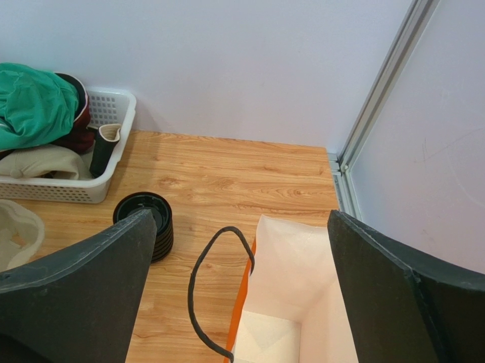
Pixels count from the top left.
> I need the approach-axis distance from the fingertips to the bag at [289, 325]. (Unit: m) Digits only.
0.068
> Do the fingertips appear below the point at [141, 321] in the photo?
no
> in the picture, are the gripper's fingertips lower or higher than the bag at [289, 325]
higher
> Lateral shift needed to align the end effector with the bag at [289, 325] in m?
0.073 right
